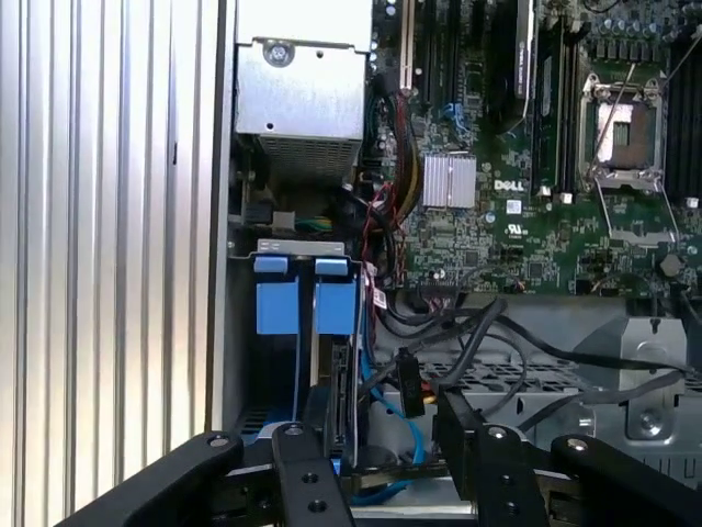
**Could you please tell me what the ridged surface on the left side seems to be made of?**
It seems to be made of metal.

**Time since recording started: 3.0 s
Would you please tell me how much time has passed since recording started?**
3.0 seconds have passed since recording started.

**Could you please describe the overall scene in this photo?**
The photo looks down into an open computer chassis with a green circuit board, a metal box, blue plastic parts and a tangle of cables. A ridged, shiny metallic surface fills the left side. Black gripper parts reach in from the bottom edge.

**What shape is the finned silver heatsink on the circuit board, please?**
Roughly square

**Please report the distance between the lens and the point at <341, 379>. [metres]**
0.228 m.

